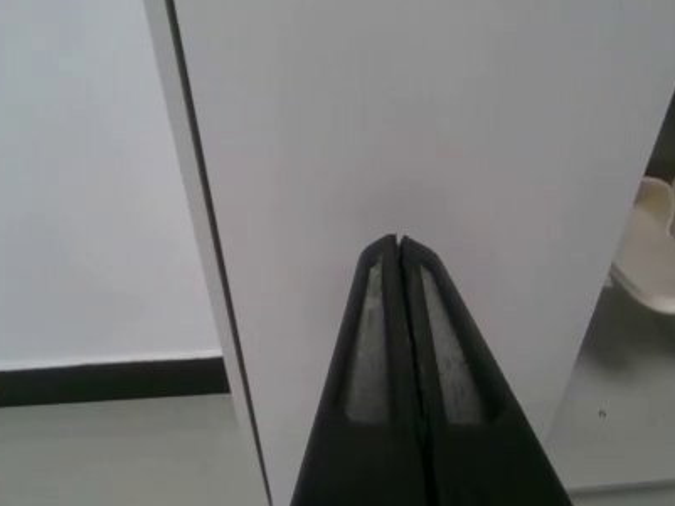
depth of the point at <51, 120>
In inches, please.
19.6in.
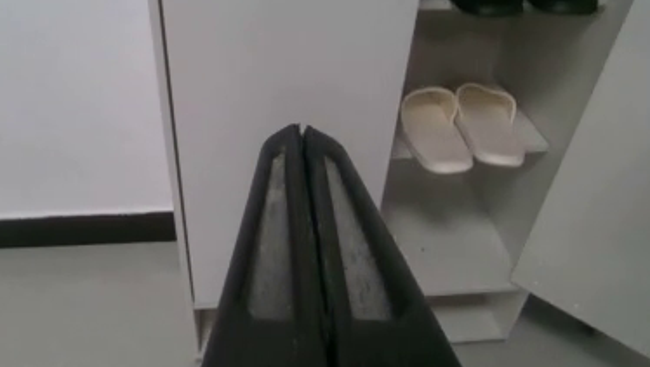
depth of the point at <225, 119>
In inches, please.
21.3in.
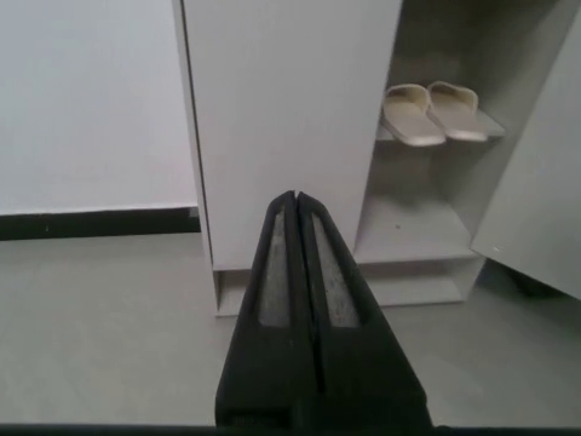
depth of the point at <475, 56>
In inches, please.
26.7in.
